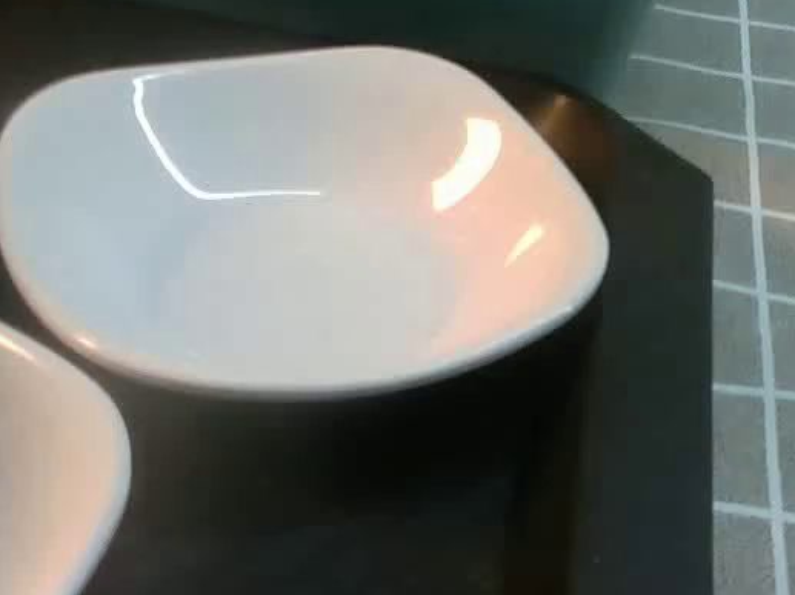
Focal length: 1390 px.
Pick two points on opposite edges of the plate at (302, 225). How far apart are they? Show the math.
Physical span: about 13.3 cm
Opposite edges: (4, 250), (589, 201)
Span in pixels = sqrt((589 - 4)^2 + (250 - 201)^2) = 587 px
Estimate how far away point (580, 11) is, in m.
0.409
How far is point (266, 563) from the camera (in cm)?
28.6
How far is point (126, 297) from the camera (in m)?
0.324
